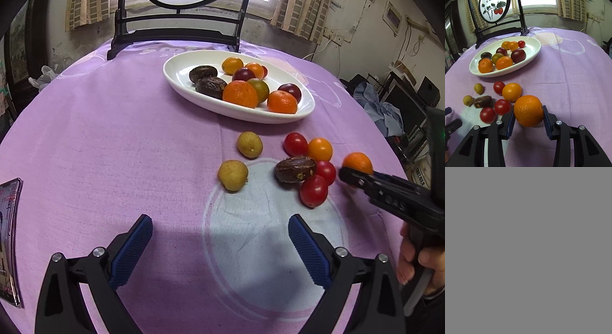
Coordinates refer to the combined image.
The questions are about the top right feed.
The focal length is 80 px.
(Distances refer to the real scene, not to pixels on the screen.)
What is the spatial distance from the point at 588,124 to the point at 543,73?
0.499ft

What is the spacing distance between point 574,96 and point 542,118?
88 millimetres

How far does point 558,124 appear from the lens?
0.070 meters

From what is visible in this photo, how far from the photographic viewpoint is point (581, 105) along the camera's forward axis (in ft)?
0.408

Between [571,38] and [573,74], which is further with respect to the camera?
[571,38]

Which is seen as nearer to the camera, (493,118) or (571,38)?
(493,118)

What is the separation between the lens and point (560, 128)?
2.54 inches

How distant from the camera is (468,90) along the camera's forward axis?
188mm

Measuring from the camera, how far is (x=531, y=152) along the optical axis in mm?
88

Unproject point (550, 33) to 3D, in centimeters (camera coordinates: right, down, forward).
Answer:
(11.8, -27.3, 35.0)

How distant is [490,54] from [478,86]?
0.138 meters

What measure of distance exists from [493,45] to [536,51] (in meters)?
0.225

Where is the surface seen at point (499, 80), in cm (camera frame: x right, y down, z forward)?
(-7.3, -0.9, 19.3)

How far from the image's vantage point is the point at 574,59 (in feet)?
0.681

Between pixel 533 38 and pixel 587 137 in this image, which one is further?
pixel 533 38

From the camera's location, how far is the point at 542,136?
0.104 meters

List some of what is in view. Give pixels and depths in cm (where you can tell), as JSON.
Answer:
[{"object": "dish", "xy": [535, 51]}, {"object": "worktop", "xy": [580, 83], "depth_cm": 15.5}, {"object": "tangerine", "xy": [528, 110], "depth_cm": 8.9}]

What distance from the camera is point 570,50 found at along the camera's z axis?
23.9 cm
